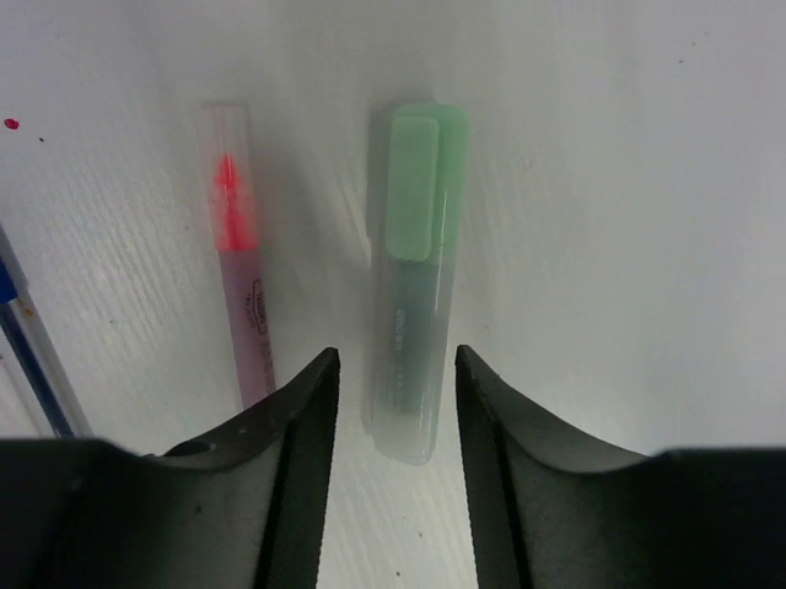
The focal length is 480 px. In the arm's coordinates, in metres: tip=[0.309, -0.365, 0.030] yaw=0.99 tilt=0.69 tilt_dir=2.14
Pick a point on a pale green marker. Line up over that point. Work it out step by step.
Pale green marker: at (430, 134)
Going straight down, the gripper lands at: (377, 336)
Error right in the image ≈ 0.017 m
Error up in the image ≈ 0.066 m
Image right, in the arm's axes = (cos(yaw), sin(yaw)) = (cos(0.99), sin(0.99)) = (0.549, 0.836)
Image up, in the arm's axes = (-sin(yaw), cos(yaw)) = (-0.836, 0.549)
Move = error right × image right + error up × image up = 0.017 × (0.549, 0.836) + 0.066 × (-0.836, 0.549) = (-0.046, 0.050) m
New position = tip + move = (0.309, -0.365) + (-0.046, 0.050) = (0.263, -0.315) m
Distance to move = √((-0.046)² + 0.050²) = 0.068 m
Lined up before the move (within 0.02 m)? 0.068 ≥ 0.02, so no
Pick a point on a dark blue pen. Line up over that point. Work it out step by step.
Dark blue pen: at (42, 387)
Going straight down, the gripper lands at: (377, 336)
Error right in the image ≈ -0.100 m
Error up in the image ≈ -0.004 m
Image right, in the arm's axes = (cos(yaw), sin(yaw)) = (cos(0.99), sin(0.99)) = (0.549, 0.836)
Image up, in the arm's axes = (-sin(yaw), cos(yaw)) = (-0.836, 0.549)
Move = error right × image right + error up × image up = -0.100 × (0.549, 0.836) + (-0.004) × (-0.836, 0.549) = (-0.052, -0.086) m
New position = tip + move = (0.309, -0.365) + (-0.052, -0.086) = (0.257, -0.451) m
Distance to move = √((-0.052)² + (-0.086)²) = 0.100 m
Lined up before the move (within 0.02 m)? 0.100 ≥ 0.02, so no
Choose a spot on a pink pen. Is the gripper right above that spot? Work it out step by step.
Pink pen: at (227, 144)
Going straight down, the gripper lands at: (377, 336)
Error right in the image ≈ -0.044 m
Error up in the image ≈ 0.063 m
Image right, in the arm's axes = (cos(yaw), sin(yaw)) = (cos(0.99), sin(0.99)) = (0.549, 0.836)
Image up, in the arm's axes = (-sin(yaw), cos(yaw)) = (-0.836, 0.549)
Move = error right × image right + error up × image up = -0.044 × (0.549, 0.836) + 0.063 × (-0.836, 0.549) = (-0.077, -0.002) m
New position = tip + move = (0.309, -0.365) + (-0.077, -0.002) = (0.232, -0.367) m
Distance to move = √((-0.077)² + (-0.002)²) = 0.077 m
Lined up (within 0.02 m)? 0.077 ≥ 0.02, so no
